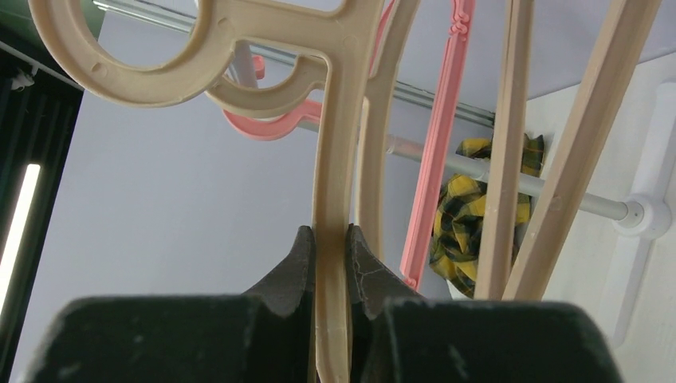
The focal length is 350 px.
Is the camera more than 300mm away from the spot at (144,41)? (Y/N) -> Y.
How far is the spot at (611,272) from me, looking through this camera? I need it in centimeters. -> 46.9cm.
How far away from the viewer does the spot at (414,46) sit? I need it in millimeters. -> 656mm.
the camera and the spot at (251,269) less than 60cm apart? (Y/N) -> N.
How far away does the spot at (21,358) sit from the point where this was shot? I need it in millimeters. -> 727mm.
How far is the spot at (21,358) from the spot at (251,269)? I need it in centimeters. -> 50.5cm.
